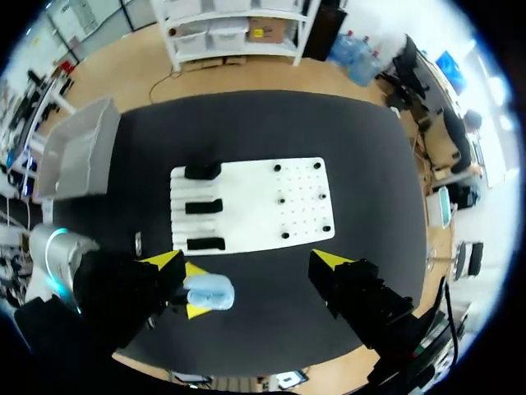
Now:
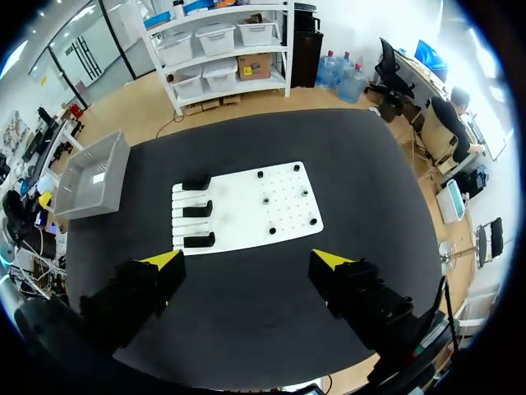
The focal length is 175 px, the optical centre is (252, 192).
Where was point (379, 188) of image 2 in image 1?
[389, 199]
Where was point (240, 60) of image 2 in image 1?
[252, 21]
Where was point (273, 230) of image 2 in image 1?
[286, 234]
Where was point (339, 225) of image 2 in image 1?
[349, 231]
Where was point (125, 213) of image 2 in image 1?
[115, 196]
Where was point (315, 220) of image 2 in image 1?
[328, 228]
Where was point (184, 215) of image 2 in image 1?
[187, 211]
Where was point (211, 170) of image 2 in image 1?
[219, 154]
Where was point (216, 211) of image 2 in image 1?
[224, 207]
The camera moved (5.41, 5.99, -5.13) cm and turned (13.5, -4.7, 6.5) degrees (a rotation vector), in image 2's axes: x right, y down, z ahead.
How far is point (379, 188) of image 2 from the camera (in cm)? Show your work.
In image 1: (389, 199)
Lens distortion: too large to triangulate
Estimated depth ≈ 33.8 cm
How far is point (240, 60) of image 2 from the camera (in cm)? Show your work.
In image 1: (252, 21)
Lens distortion: too large to triangulate
Estimated depth ≈ 128.8 cm
